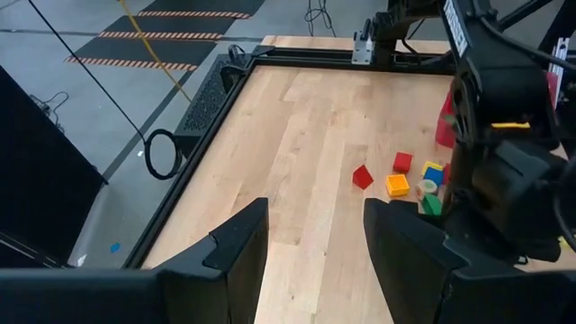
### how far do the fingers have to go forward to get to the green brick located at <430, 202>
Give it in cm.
about 34.1 centimetres

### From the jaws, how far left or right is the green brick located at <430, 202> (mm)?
right 224 millimetres

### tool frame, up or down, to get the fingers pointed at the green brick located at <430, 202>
down

